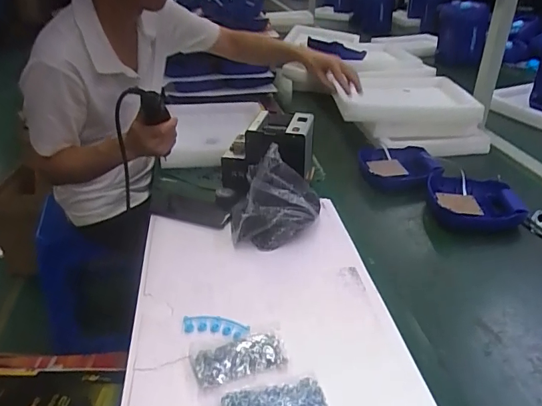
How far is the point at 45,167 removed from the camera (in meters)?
0.984

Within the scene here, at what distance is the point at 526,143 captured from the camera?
125.3 centimetres

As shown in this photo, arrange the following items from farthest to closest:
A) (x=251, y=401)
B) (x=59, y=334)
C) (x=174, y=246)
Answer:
(x=59, y=334) > (x=174, y=246) > (x=251, y=401)

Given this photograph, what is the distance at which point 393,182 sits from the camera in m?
1.025

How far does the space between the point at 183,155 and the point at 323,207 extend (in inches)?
15.26

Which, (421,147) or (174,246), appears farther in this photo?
(421,147)

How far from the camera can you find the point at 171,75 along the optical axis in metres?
1.388

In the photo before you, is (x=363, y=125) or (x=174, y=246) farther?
(x=363, y=125)

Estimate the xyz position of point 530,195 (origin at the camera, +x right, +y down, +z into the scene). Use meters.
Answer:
(0.573, -0.016, 0.978)

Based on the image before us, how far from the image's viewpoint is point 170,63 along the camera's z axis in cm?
133.8

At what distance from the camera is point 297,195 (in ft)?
2.742

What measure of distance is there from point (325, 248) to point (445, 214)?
0.919 ft

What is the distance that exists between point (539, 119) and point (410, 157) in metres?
0.414

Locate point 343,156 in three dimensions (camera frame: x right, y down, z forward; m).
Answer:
(0.193, -0.123, 1.170)

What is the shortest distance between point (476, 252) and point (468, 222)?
0.272 feet

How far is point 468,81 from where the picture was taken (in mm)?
1429

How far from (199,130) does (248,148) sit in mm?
404

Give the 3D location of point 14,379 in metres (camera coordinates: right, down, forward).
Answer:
(-0.586, 0.404, 1.011)

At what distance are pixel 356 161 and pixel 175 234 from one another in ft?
1.689

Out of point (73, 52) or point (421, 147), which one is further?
point (421, 147)

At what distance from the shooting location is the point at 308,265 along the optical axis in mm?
762

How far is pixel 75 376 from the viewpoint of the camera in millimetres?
1000

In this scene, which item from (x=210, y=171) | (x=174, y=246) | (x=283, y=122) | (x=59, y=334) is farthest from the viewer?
(x=59, y=334)
